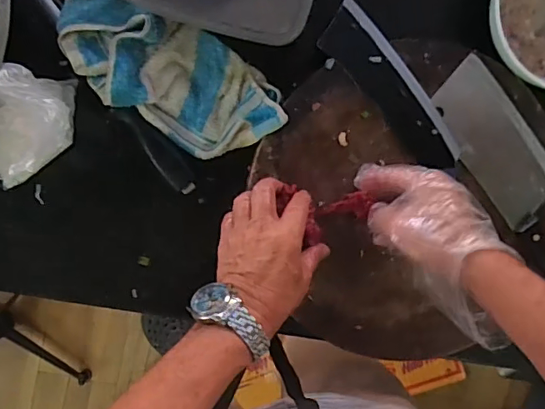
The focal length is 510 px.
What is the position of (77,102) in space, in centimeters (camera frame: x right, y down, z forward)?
(-20.7, -10.9, 53.8)

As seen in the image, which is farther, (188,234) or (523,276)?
(188,234)

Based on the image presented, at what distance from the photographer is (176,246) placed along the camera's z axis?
0.553 m

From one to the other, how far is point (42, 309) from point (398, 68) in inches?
39.11

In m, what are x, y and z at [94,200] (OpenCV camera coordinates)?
(-0.202, -0.005, 0.567)

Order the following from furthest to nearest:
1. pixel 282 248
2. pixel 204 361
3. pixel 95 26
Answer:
pixel 95 26 > pixel 282 248 > pixel 204 361

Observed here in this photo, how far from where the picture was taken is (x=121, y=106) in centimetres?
51.3

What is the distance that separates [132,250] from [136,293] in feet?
0.160

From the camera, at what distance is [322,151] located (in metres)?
0.537

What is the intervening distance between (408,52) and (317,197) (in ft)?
0.562

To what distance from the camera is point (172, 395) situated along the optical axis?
36.2 cm

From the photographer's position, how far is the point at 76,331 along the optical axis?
3.879ft

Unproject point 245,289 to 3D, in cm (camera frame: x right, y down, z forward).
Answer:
(-2.3, 7.3, 43.0)

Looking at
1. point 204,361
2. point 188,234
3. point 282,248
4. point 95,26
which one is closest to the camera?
point 204,361

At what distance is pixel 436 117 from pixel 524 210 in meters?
0.137

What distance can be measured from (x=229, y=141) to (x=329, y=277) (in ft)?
0.598

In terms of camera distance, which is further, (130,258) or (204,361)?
(130,258)

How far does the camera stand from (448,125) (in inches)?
21.39

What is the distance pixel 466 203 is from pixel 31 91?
39.1cm

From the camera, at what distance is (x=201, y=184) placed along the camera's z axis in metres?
0.546

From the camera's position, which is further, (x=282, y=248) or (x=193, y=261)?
(x=193, y=261)

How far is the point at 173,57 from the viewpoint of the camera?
20.94 inches

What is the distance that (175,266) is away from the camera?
550mm
